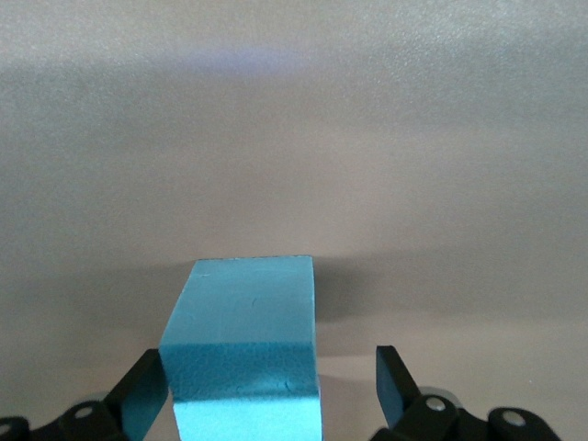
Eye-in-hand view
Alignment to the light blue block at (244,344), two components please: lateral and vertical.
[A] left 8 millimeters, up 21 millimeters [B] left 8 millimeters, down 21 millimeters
A
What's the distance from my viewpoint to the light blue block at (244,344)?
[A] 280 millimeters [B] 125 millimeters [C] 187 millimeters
B
